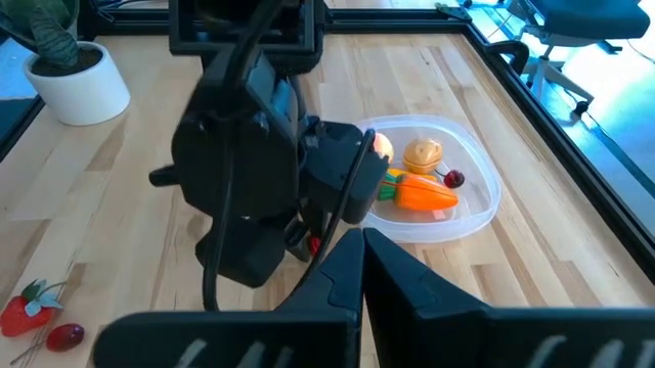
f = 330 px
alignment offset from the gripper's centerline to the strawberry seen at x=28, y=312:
left 0.262 m; down 0.137 m
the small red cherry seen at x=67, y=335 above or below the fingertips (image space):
below
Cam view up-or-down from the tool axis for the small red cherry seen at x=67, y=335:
down
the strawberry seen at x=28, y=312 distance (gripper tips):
0.320 m
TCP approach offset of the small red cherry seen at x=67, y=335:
0.118 m
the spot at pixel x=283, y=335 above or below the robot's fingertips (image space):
below
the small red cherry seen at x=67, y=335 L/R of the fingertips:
left
